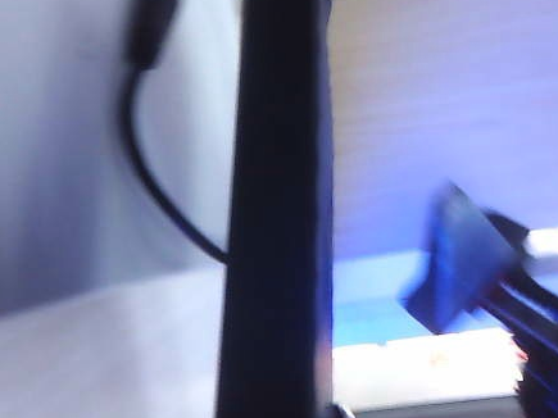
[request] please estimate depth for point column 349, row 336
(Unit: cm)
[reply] 58 cm from the camera.
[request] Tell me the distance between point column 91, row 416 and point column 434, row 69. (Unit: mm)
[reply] It comes to 319 mm.
